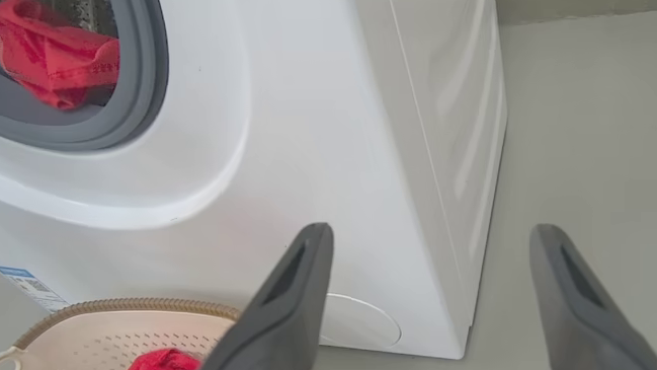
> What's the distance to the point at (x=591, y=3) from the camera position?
The point at (x=591, y=3) sits about 830 millimeters away.
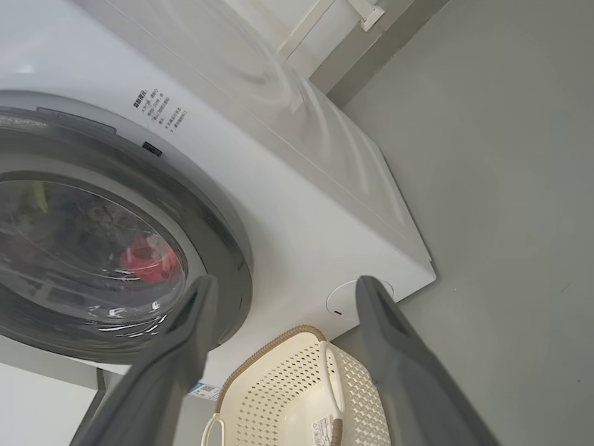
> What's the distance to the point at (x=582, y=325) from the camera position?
The point at (x=582, y=325) sits about 400 millimeters away.
